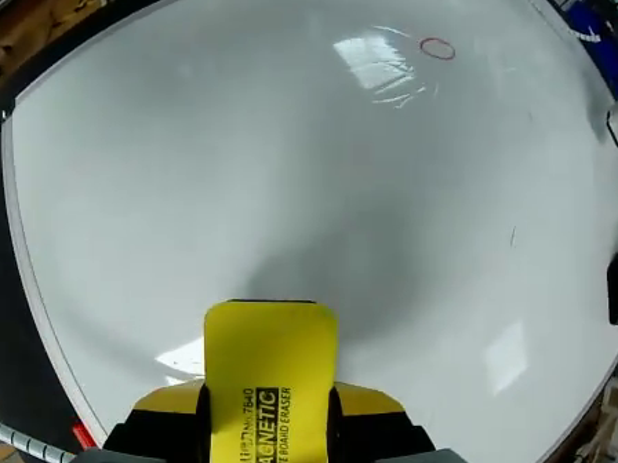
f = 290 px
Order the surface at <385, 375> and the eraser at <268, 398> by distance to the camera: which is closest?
eraser at <268, 398>
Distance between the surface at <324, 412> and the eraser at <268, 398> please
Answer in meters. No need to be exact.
0.02
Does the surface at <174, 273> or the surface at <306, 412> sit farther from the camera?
surface at <174, 273>
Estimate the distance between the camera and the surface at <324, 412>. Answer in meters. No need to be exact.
0.09
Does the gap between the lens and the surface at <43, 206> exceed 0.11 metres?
yep
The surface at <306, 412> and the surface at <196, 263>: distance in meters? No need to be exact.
0.10
